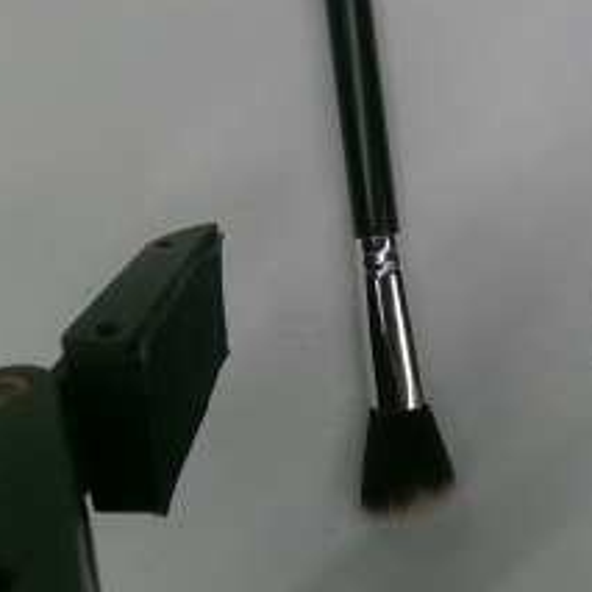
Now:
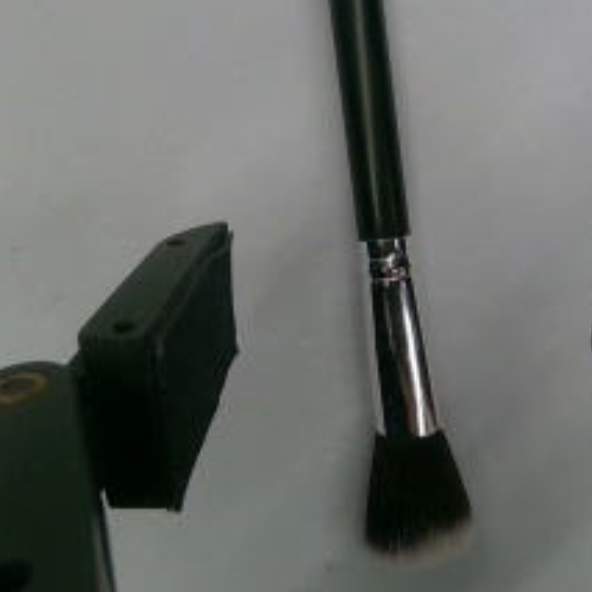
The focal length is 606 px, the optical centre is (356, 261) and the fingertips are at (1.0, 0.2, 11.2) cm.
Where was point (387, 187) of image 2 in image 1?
[380, 191]
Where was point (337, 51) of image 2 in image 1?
[335, 72]
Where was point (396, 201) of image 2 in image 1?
[387, 202]
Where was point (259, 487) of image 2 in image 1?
[264, 459]
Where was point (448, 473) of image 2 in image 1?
[433, 442]
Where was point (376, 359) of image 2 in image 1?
[370, 343]
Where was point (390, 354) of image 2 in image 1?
[382, 337]
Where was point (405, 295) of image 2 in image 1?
[395, 285]
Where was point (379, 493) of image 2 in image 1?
[373, 461]
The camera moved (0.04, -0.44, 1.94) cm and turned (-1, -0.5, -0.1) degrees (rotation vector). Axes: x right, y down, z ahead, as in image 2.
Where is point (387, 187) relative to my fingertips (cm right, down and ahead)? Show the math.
Match in image 1: (380, 191)
Lens distortion: small
Without the rotation = (380, 191) rotated by (1, 0.5, 0.1) degrees = (385, 180)
Disparity in y = 180 - 187 = -7 px, too small to triangulate
Depth: about 13.6 cm
Right of the camera = (x - centre x) * depth / focal length = (387 - 356) * 13.6 / 606 = 0.7 cm
Down from the camera = (y - centre y) * depth / focal length = (187 - 261) * 13.6 / 606 = -1.7 cm
Offset = (right, down, depth) - fingertips = (0.7, -1.7, 13.6) - (1.0, 0.2, 11.2) = (-0.3, -1.9, 2.4) cm
Between the fingers? no
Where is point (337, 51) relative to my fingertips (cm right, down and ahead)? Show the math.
Match in image 1: (335, 72)
Lens distortion: small
Without the rotation = (335, 72) rotated by (1, 0.5, 0.1) degrees = (341, 60)
Disparity in y = 60 - 51 = 9 px, too small to triangulate
Depth: about 13.5 cm
Right of the camera = (x - centre x) * depth / focal length = (337 - 356) * 13.5 / 606 = -0.4 cm
Down from the camera = (y - centre y) * depth / focal length = (51 - 261) * 13.5 / 606 = -4.7 cm
Offset = (right, down, depth) - fingertips = (-0.4, -4.7, 13.5) - (1.0, 0.2, 11.2) = (-1.4, -4.9, 2.3) cm
Between the fingers? no
